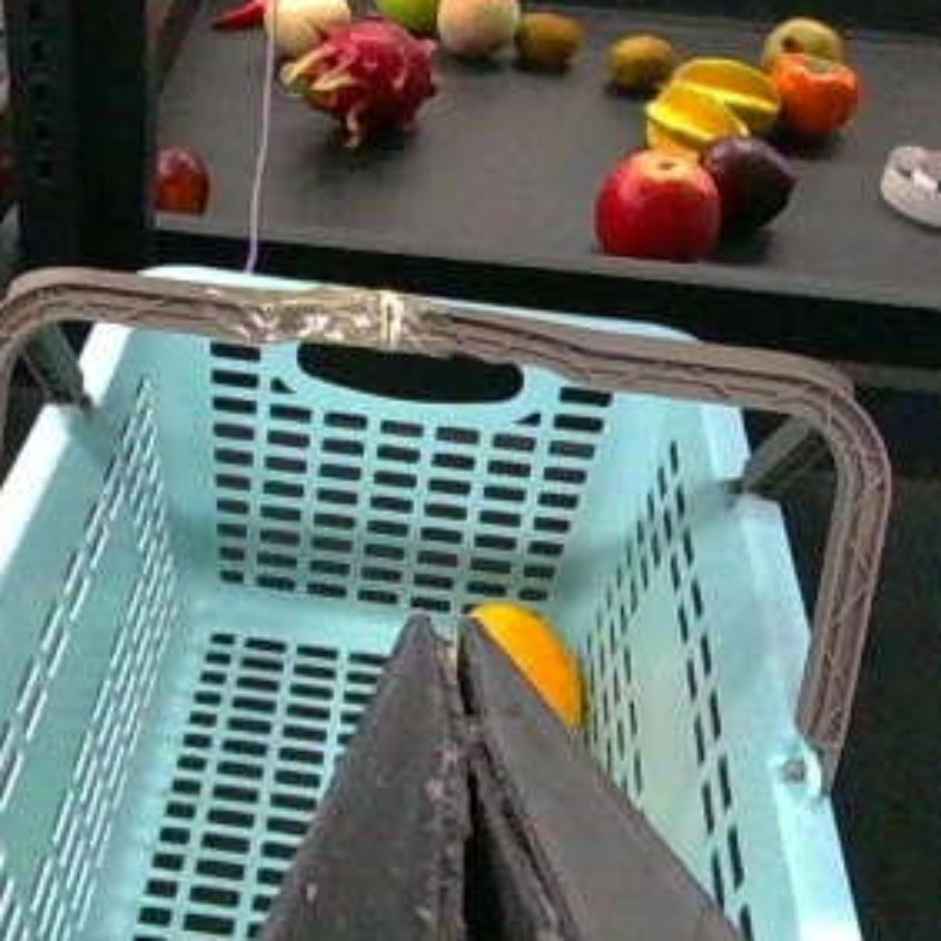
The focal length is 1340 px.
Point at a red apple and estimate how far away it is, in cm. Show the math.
Location: (655, 211)
Endpoints: (599, 200), (719, 209)
Span in the image = √((719 - 599)² + (209 - 200)²) = 120 px
Physical span ≈ 9.4 cm
Depth = focal length × physical span / span in the image = 1340 × 9.4 / 120 = 105.0 cm
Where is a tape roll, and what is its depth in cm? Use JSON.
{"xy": [939, 188], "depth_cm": 120.1}
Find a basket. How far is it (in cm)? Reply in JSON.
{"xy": [225, 522], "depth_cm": 71.7}
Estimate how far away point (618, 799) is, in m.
0.079
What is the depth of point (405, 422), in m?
0.672
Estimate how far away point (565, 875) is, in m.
0.072
